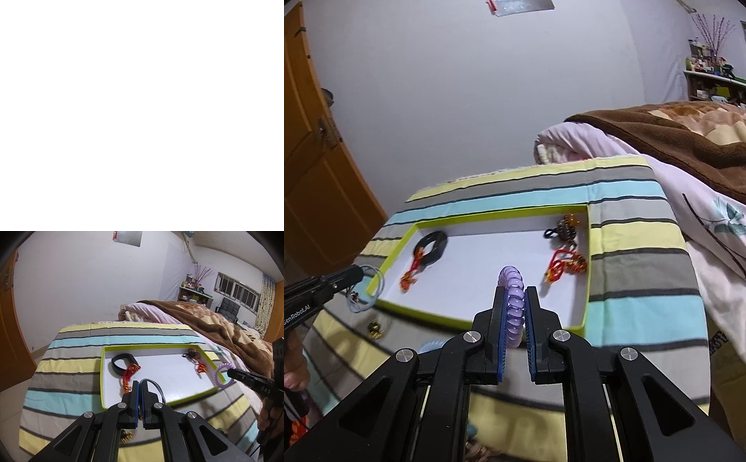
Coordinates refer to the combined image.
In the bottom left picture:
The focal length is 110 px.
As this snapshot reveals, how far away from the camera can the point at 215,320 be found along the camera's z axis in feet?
2.259

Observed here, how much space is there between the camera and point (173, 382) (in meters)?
0.233

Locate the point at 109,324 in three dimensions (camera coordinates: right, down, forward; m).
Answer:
(-0.124, -0.118, 0.402)

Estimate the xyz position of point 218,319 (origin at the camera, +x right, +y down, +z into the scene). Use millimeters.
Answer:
(682, -316, 743)

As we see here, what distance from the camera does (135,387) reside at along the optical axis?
104 millimetres

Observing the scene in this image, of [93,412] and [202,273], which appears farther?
[202,273]

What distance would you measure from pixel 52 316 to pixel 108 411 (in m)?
1.241

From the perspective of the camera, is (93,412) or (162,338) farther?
(162,338)

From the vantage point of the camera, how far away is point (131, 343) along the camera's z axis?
0.330 m

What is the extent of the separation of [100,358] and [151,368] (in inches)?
5.19

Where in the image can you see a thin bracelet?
[157, 387]

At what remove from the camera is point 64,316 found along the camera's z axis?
912 millimetres

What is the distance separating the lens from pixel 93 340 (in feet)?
1.038

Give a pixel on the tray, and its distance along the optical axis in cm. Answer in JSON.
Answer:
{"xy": [192, 397], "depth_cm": 18.2}

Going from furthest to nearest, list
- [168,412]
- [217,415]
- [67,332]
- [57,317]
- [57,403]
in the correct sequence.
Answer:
[57,317]
[67,332]
[217,415]
[57,403]
[168,412]

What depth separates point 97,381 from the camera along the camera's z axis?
0.692 feet

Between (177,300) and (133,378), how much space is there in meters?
2.540

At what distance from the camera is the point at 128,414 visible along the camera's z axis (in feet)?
0.240

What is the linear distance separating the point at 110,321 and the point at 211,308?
2545 millimetres
